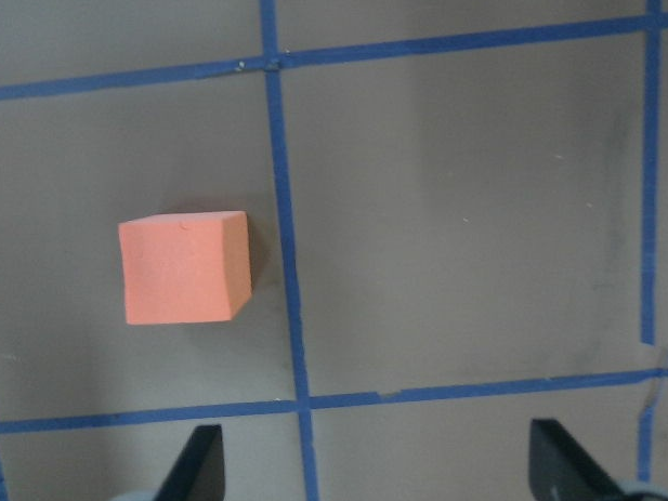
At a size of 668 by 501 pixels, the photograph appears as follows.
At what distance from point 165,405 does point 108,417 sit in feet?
0.144

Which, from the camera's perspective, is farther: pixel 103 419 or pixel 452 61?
pixel 103 419

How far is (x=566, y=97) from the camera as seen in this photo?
0.324 m

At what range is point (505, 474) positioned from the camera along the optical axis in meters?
0.370

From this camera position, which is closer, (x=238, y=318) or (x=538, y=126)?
(x=538, y=126)

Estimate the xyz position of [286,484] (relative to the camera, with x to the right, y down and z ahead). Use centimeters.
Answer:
(-3.6, 17.6, 37.6)

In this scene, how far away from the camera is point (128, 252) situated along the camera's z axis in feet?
0.947

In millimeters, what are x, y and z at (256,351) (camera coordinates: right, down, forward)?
(-56, 72, 359)

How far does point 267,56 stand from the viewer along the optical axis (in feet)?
1.066

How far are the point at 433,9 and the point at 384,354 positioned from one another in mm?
231

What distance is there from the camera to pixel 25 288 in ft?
1.169

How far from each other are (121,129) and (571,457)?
32.0 centimetres

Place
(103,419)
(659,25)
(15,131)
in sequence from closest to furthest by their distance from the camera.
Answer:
1. (659,25)
2. (15,131)
3. (103,419)

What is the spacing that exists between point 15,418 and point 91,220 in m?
0.165

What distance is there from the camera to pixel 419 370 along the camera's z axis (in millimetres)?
358

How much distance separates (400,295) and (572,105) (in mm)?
167

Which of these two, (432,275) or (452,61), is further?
(432,275)

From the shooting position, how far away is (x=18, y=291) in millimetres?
357

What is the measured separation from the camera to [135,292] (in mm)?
292

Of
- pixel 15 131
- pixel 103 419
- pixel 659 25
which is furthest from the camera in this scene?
pixel 103 419

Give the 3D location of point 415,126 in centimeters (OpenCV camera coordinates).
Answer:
(5.3, -8.2, 33.0)

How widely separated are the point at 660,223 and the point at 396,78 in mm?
202

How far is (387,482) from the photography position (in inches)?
14.71
